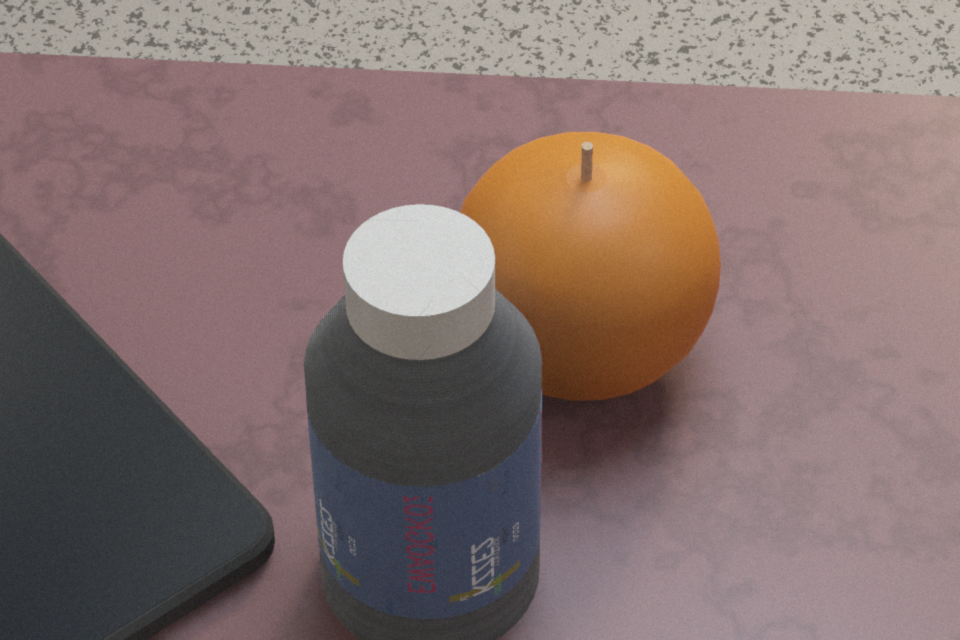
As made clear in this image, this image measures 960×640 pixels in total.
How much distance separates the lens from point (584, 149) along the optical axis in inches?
25.19

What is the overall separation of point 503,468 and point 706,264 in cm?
8.8

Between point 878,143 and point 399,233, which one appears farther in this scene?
point 878,143

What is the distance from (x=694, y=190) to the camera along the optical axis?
2.171 feet

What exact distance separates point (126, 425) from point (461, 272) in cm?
12.8

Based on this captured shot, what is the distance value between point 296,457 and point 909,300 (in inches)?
6.05

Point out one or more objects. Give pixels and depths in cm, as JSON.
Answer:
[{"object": "bottle", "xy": [425, 435], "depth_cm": 57.8}]

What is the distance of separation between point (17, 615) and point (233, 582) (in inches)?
1.89

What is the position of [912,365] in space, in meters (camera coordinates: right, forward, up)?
(0.102, 0.687, -0.011)

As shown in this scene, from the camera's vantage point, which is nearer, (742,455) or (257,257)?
(742,455)

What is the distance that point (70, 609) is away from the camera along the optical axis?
632 mm

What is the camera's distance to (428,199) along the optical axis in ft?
2.377

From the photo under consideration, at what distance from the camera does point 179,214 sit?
0.722 meters

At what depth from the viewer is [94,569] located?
639 millimetres

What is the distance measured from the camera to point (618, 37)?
5.544 ft

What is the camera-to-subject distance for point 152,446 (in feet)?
2.172

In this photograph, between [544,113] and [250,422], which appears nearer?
[250,422]

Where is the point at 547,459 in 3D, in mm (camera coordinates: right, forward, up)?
(16, 669, -32)
